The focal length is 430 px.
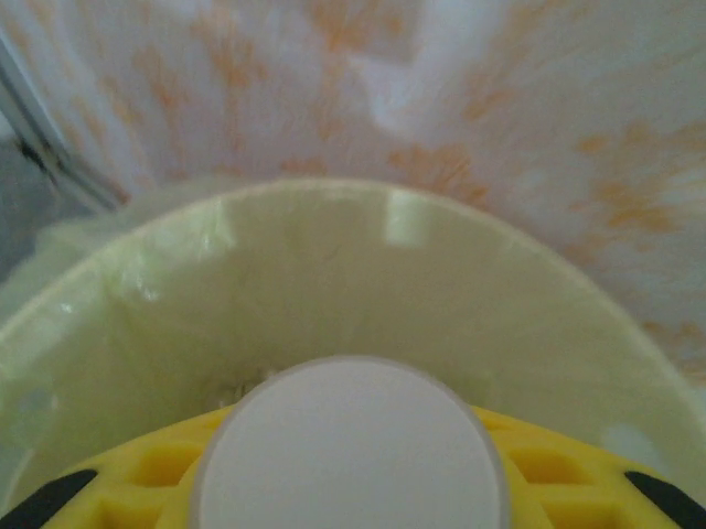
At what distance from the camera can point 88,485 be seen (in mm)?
60

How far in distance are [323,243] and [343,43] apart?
91 millimetres

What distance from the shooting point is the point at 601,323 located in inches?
7.05

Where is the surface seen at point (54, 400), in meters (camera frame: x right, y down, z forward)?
(-0.111, 0.051, 0.156)

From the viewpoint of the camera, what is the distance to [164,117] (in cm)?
33.9

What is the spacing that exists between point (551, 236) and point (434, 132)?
70 millimetres

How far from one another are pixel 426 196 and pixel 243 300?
0.108 m

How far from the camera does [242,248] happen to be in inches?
7.60

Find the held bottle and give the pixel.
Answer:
[351,441]

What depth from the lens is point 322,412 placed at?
2.21 inches

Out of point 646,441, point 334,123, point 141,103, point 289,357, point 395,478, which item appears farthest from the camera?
point 141,103

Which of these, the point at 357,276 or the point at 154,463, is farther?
the point at 357,276

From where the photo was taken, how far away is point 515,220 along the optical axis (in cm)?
19.9

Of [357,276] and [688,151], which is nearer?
[688,151]

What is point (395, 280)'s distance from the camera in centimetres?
23.3

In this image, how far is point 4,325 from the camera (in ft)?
0.431

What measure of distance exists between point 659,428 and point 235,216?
0.624ft

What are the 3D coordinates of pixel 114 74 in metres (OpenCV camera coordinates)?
(-0.194, -0.149, 0.341)
